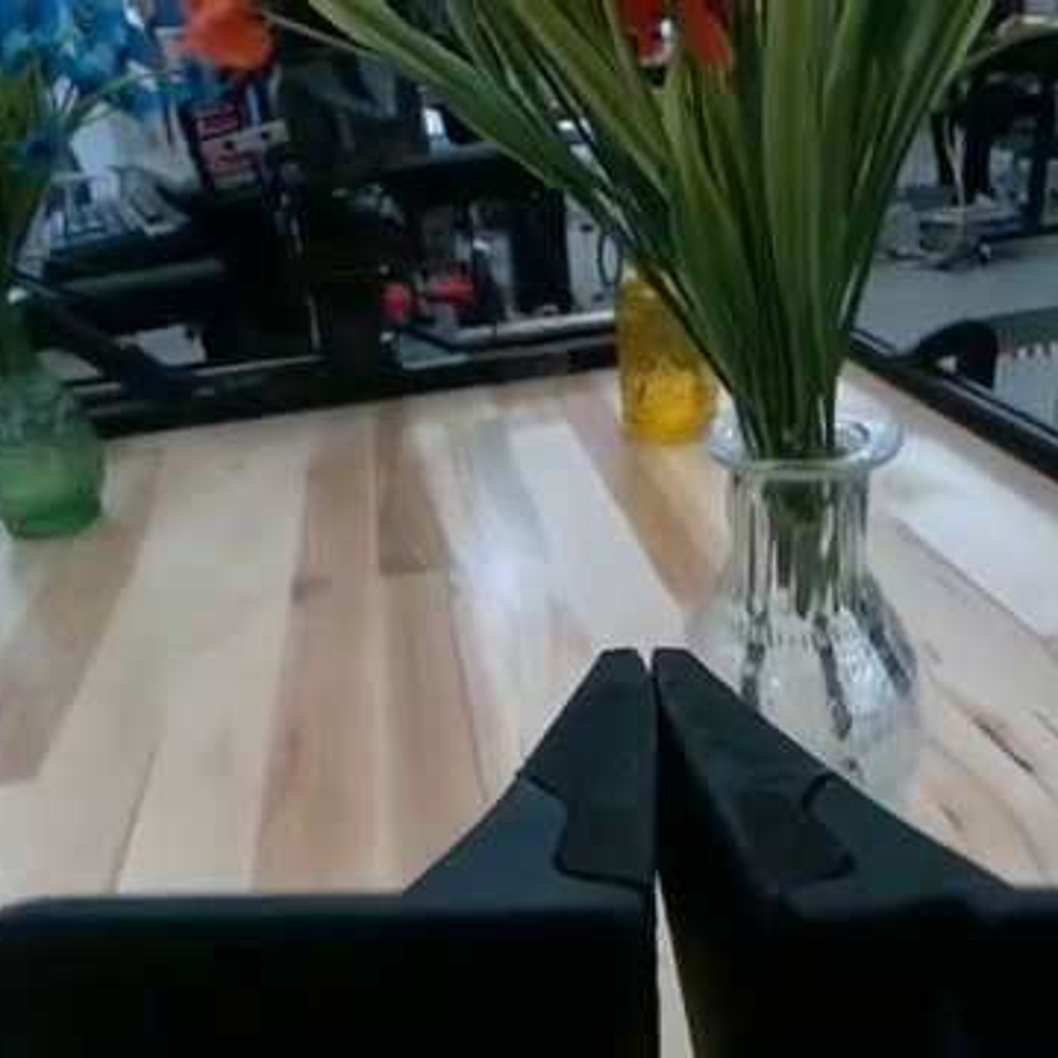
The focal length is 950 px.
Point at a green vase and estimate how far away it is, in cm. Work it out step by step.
Position in the image: (30, 442)
Edge pixels: (24, 323), (35, 537)
Span in the image = √((35 − 24)² + (537 − 323)²) = 214 px
Actual span ≈ 12.4 cm
Depth = focal length × actual span ÷ span in the image = 950 × 12.4 ÷ 214 = 55.0 cm
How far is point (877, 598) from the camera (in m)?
0.269
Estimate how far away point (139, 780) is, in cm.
35.2
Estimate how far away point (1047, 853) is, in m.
0.282
